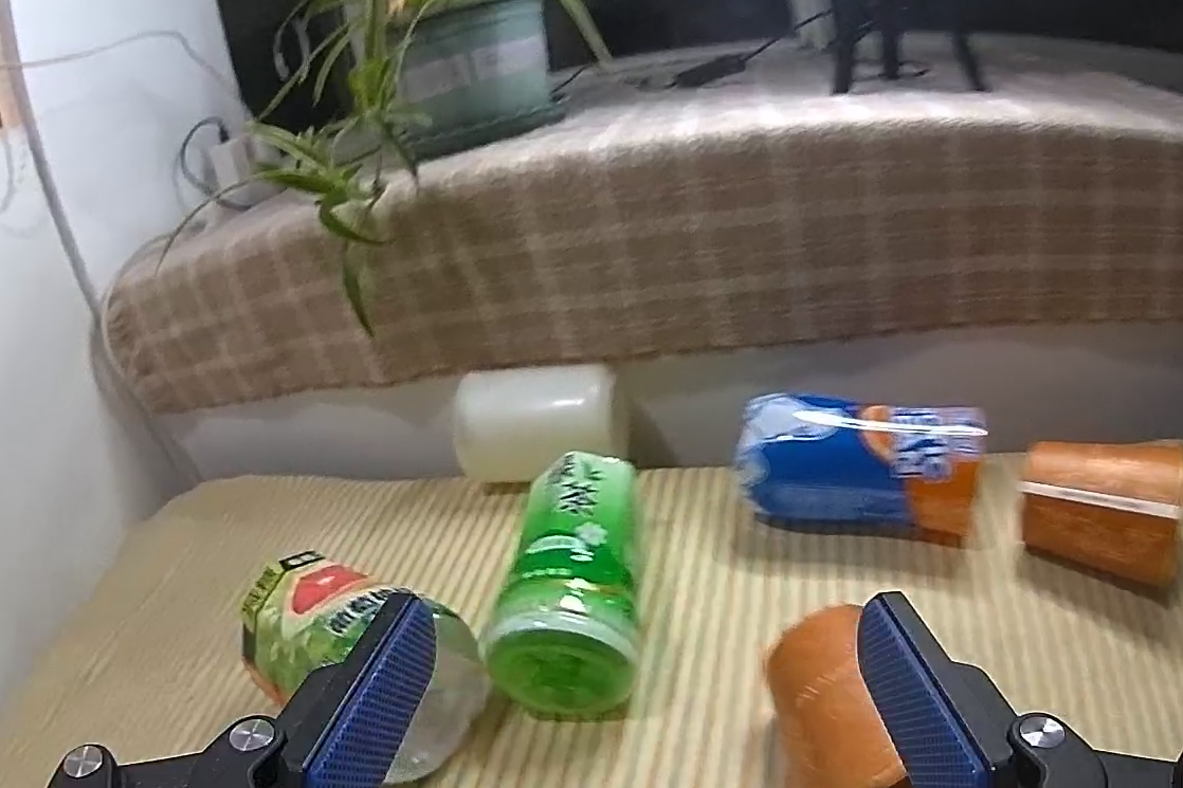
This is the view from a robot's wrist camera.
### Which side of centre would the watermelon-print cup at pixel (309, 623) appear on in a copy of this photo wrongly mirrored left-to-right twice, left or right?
Left.

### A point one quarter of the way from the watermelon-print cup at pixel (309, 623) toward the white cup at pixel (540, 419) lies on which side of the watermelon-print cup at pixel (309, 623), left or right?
Right.

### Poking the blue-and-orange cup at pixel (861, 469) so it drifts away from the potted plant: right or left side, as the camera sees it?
Left.

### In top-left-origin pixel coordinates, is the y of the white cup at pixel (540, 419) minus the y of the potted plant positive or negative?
Positive.

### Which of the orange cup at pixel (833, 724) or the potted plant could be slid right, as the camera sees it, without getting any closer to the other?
The orange cup.

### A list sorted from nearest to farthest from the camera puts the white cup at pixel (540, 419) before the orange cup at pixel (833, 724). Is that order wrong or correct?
Wrong.

